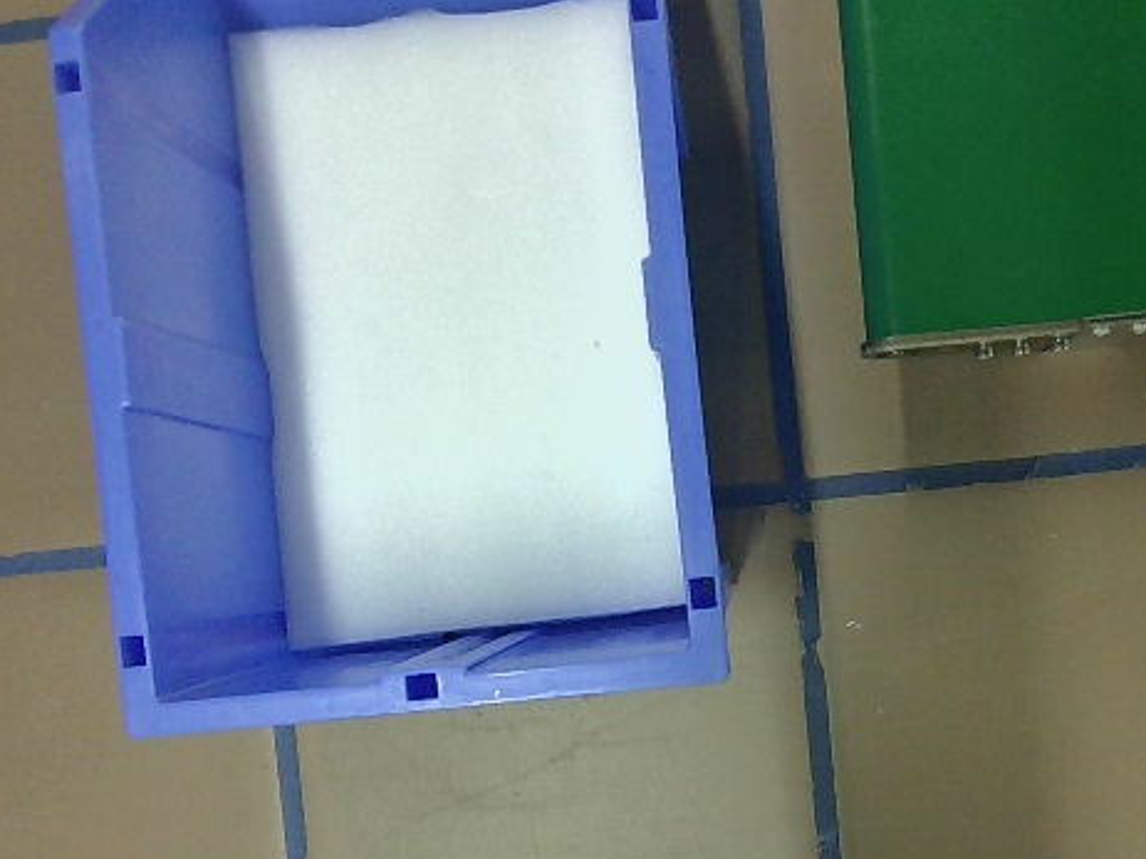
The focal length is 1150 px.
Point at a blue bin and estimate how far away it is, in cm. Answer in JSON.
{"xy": [179, 394], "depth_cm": 41.9}
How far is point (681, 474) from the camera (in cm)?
38.1
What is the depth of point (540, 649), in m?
0.437
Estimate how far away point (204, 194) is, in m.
0.454
